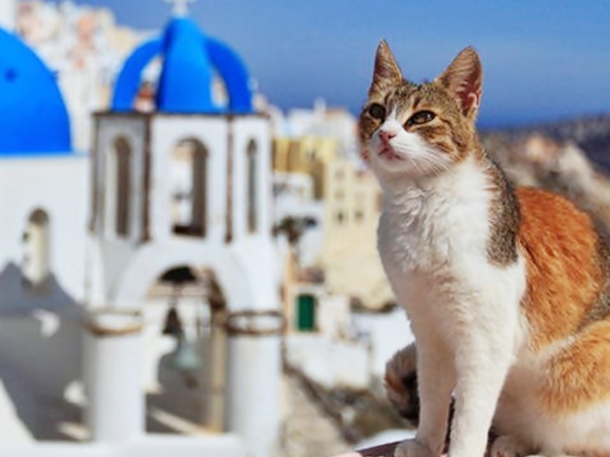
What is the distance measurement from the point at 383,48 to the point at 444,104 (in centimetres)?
20

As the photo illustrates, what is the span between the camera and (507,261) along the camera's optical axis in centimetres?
253

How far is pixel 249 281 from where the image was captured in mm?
10516

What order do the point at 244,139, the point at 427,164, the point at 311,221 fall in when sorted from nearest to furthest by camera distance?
the point at 427,164
the point at 244,139
the point at 311,221

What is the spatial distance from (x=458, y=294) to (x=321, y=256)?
26.4m

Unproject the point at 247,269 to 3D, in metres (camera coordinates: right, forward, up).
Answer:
(-0.50, 10.52, -0.35)

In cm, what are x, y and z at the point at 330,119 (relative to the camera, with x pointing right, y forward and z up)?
(96, 4603, 412)

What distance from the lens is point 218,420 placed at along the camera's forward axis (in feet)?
36.0

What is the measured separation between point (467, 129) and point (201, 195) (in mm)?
8568

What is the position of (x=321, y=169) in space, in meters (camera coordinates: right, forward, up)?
(0.43, 32.38, 1.55)

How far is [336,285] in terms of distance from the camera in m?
27.9

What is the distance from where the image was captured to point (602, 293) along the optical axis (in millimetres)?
2695

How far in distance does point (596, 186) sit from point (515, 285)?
41846mm

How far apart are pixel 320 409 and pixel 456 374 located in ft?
31.6

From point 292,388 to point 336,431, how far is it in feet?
3.52

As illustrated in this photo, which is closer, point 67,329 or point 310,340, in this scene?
point 67,329

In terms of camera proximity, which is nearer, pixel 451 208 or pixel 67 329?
pixel 451 208

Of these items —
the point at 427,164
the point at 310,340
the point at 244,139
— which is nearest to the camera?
the point at 427,164

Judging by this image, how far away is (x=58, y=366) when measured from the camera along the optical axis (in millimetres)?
11044

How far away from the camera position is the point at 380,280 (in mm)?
29038

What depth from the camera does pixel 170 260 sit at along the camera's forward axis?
410 inches

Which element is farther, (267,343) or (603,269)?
(267,343)

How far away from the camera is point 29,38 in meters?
34.2
